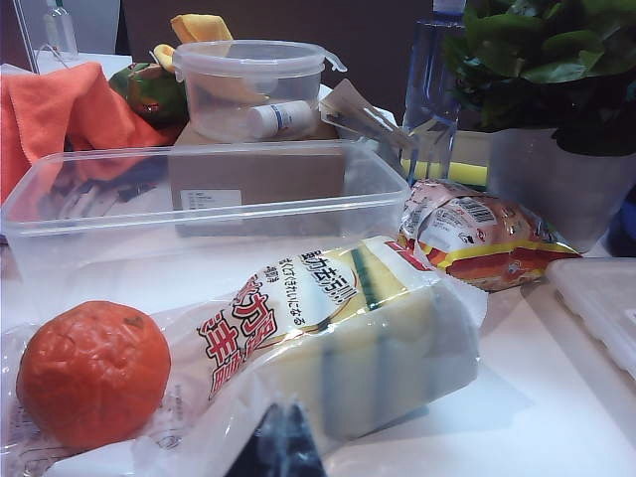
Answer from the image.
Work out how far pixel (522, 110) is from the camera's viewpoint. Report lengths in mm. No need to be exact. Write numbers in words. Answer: three hundred seventy millimetres
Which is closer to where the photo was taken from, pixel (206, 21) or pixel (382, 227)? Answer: pixel (382, 227)
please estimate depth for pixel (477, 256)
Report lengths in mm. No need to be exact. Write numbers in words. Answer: three hundred forty-six millimetres
